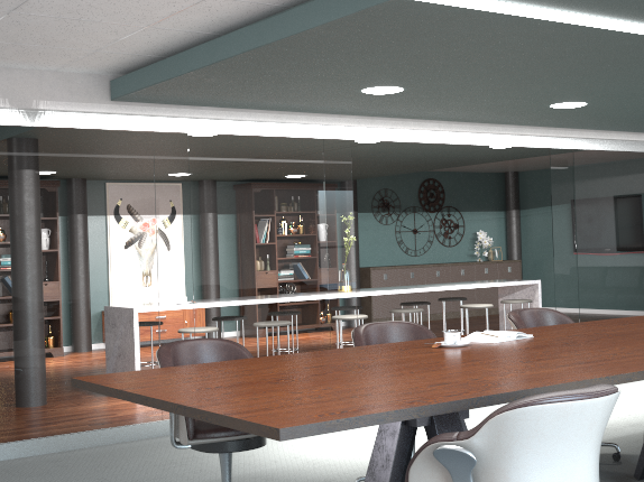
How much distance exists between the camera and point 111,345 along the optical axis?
6.01 metres

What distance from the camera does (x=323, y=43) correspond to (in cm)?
442

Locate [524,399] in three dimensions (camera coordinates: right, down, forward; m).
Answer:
(0.48, 0.38, 2.34)

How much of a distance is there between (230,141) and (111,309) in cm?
134

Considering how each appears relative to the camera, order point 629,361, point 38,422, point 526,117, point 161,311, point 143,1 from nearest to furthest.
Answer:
point 629,361 < point 143,1 < point 38,422 < point 161,311 < point 526,117

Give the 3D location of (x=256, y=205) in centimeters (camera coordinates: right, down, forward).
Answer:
(-43, -23, 658)

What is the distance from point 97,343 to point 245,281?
106cm

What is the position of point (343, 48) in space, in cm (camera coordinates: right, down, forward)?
(10, -88, 456)

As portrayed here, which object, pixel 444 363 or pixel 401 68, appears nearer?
pixel 444 363

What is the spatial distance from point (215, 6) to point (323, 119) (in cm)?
249

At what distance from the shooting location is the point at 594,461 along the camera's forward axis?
8.09ft

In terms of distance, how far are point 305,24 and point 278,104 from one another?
83.7 inches

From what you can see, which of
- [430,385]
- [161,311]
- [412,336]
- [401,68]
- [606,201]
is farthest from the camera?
[606,201]

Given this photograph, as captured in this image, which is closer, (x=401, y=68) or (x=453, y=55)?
(x=453, y=55)

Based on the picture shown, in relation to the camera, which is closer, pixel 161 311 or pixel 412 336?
pixel 412 336

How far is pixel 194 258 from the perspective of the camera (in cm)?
632

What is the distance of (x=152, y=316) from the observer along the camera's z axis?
6.15 m

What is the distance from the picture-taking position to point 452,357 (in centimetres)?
363

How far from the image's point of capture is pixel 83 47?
5.14 metres

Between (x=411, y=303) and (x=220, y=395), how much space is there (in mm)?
7530

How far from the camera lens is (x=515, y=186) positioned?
15.7 m

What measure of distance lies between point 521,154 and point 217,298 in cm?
503

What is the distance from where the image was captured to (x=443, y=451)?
2428 mm
